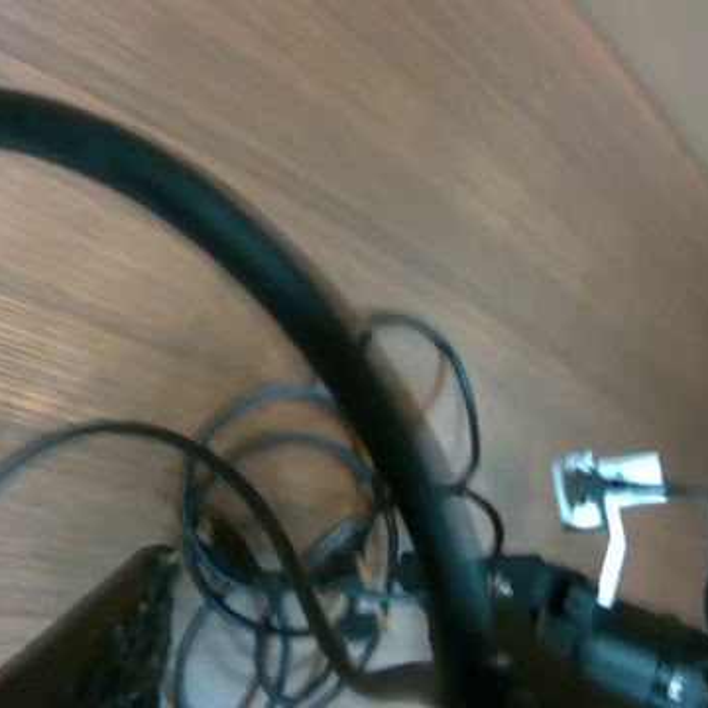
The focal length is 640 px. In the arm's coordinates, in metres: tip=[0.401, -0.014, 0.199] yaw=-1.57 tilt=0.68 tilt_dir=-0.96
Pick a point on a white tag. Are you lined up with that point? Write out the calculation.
White tag: at (604, 482)
Spot straight below the gripper: (33, 394)
Offset right in the image ≈ 0.255 m
Offset up in the image ≈ -0.050 m
Image right, in the arm's axes = (cos(yaw), sin(yaw)) = (cos(-1.57), sin(-1.57)) = (0.001, -1.000)
Image up, in the arm's axes = (-sin(yaw), cos(yaw)) = (1.000, 0.001)
Move = offset right · image right + offset up · image up = 0.255 · (0.001, -1.000) + (-0.050) · (1.000, 0.001) = (-0.050, -0.255) m
New position = tip + move = (0.401, -0.014) + (-0.050, -0.255) = (0.351, -0.269) m
Length of the move = √((-0.050)² + (-0.255)²) = 0.260 m
Lined up (within 0.02 m)? 0.260 ≥ 0.02, so no
